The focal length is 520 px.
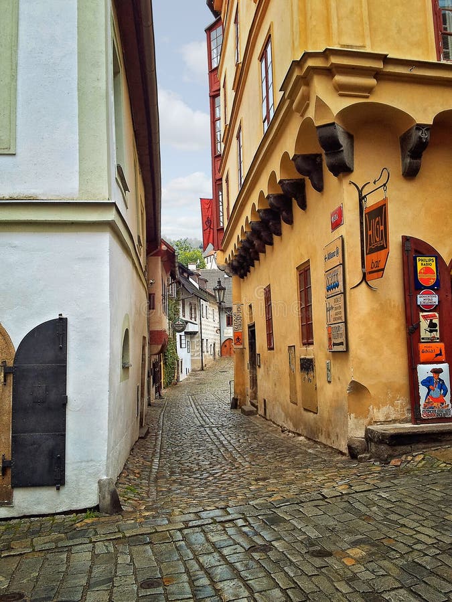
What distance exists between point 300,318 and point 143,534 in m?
5.37

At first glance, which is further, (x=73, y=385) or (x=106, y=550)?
(x=73, y=385)

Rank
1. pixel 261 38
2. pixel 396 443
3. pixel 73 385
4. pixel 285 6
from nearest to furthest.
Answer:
pixel 73 385 → pixel 396 443 → pixel 285 6 → pixel 261 38

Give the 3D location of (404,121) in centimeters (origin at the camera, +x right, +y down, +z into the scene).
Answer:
(226, -227, 661)

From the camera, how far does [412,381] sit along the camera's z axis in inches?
258

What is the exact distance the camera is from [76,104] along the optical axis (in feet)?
17.5

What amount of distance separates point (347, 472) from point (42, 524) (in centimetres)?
329

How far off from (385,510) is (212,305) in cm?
4444

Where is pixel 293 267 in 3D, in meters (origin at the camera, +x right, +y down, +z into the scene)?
(1.23, -0.62, 9.52)

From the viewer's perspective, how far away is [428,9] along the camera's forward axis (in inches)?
266

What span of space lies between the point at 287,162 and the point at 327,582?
21.1 feet

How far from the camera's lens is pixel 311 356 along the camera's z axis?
844cm

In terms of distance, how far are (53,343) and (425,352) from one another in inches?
176

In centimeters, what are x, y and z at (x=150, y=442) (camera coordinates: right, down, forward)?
(-145, 271, 1002)

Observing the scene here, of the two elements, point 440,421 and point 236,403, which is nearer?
point 440,421

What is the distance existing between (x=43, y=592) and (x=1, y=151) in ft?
13.0

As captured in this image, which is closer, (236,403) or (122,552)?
(122,552)

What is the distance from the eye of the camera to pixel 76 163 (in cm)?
528

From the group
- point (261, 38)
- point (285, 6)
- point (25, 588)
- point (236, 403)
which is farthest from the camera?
point (236, 403)

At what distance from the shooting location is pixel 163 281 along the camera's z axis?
71.1ft

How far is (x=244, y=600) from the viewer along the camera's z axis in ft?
10.5

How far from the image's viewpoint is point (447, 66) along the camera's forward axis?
650 centimetres

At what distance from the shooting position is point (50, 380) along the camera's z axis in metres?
5.04
